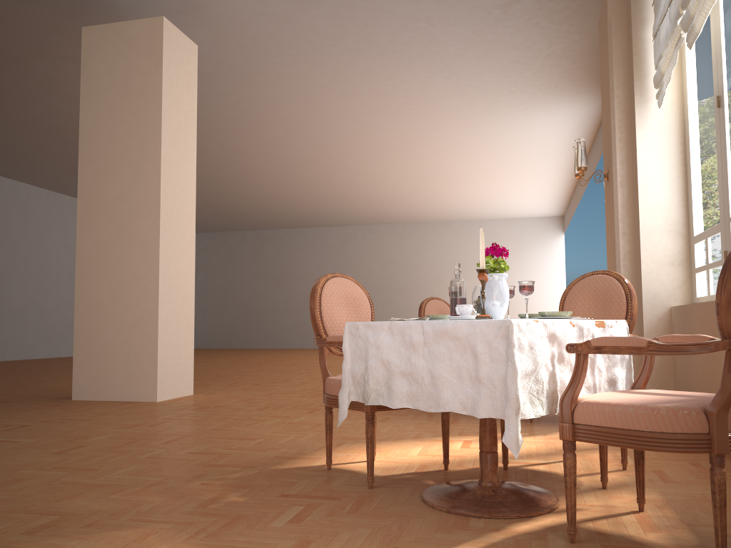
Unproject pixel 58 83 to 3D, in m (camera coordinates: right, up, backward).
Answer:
(-4.17, 2.70, -8.59)

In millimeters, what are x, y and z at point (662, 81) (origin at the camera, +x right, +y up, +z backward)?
(2191, 1478, -4676)

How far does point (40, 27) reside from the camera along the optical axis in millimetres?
7008

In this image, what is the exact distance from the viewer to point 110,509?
91.1 inches

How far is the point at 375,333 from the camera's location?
235cm

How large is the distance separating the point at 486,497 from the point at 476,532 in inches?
11.0

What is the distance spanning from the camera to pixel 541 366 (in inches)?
78.9

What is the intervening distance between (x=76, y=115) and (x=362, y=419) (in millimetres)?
7878

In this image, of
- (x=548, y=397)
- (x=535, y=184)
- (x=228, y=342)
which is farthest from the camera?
(x=228, y=342)

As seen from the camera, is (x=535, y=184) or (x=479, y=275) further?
(x=535, y=184)

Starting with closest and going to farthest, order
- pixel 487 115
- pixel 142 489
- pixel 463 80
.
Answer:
pixel 142 489 → pixel 463 80 → pixel 487 115

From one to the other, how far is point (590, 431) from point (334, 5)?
5831 mm

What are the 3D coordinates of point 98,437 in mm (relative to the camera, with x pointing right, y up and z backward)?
(-1631, -951, -3873)

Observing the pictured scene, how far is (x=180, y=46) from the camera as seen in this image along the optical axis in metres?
6.27

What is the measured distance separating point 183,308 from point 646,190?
4285 millimetres

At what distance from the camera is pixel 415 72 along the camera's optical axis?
831 centimetres

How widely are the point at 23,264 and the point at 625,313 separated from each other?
14.5 metres

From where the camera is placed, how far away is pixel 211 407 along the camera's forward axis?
17.5ft

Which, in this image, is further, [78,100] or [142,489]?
[78,100]

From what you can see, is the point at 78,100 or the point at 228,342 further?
the point at 228,342

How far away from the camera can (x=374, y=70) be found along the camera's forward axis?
8232 millimetres

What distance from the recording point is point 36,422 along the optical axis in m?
4.49

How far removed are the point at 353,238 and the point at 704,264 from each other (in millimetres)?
16460
